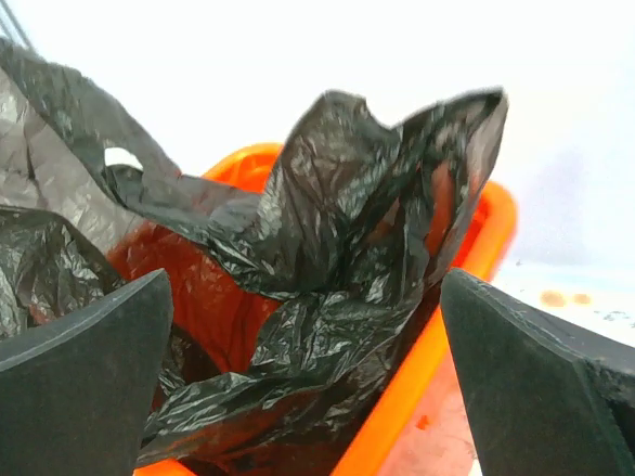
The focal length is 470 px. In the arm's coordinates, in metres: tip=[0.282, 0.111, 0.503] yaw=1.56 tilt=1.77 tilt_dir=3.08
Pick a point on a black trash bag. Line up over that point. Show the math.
Black trash bag: pixel (21, 227)
Where the gripper would land: (364, 447)
Error right in the picture ≈ -0.188 m
Error up in the picture ≈ 0.119 m
Picture right, in the arm's axes = (cos(yaw), sin(yaw)) = (cos(1.56), sin(1.56)) = (0.011, 1.000)
Picture up, in the arm's axes = (-sin(yaw), cos(yaw)) = (-1.000, 0.011)
Move = error right × picture right + error up × picture up = -0.188 × (0.011, 1.000) + 0.119 × (-1.000, 0.011) = (-0.121, -0.187) m
Target = tip + move = (0.282, 0.111) + (-0.121, -0.187) = (0.161, -0.076) m
Distance to move = √((-0.121)² + (-0.187)²) = 0.223 m
Lined up to begin with (within 0.02 m)? 0.223 ≥ 0.02, so no
